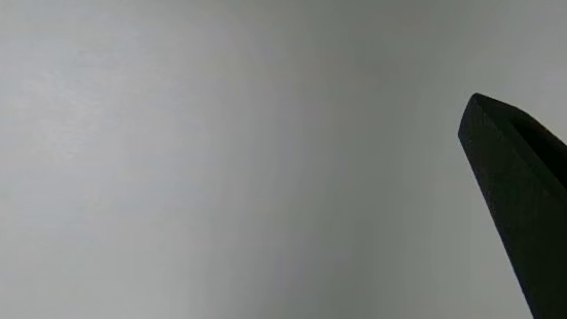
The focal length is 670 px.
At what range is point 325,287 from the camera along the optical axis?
0.317 m

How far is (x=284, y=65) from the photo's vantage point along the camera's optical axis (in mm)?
280

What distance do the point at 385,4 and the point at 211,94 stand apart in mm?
78

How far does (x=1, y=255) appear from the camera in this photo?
281 millimetres

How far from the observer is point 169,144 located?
28.0 cm

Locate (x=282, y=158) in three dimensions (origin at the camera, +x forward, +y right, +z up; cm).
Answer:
(29.2, -0.2, 0.0)

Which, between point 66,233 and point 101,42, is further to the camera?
point 66,233

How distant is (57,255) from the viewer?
0.939 feet

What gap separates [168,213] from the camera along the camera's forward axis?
11.42 inches

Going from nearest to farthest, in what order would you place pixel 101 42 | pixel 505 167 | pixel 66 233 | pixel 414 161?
pixel 505 167 → pixel 101 42 → pixel 66 233 → pixel 414 161

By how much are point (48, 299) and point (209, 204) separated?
0.086 meters

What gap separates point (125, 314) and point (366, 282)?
11.2 cm

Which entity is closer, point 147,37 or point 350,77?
point 147,37

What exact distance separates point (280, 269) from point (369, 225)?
4.4 centimetres

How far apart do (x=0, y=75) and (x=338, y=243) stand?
0.164 metres

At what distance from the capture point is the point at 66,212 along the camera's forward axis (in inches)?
11.05

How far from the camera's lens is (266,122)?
0.286 metres

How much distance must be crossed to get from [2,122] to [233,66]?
3.88 inches

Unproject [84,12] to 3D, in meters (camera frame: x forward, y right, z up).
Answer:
(0.257, -0.079, 0.058)

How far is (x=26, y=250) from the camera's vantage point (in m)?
0.283

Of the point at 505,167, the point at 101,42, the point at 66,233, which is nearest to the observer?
the point at 505,167

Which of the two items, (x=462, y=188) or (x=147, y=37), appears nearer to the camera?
(x=147, y=37)

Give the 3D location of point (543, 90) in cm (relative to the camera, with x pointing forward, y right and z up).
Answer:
(30.6, 10.7, 2.9)
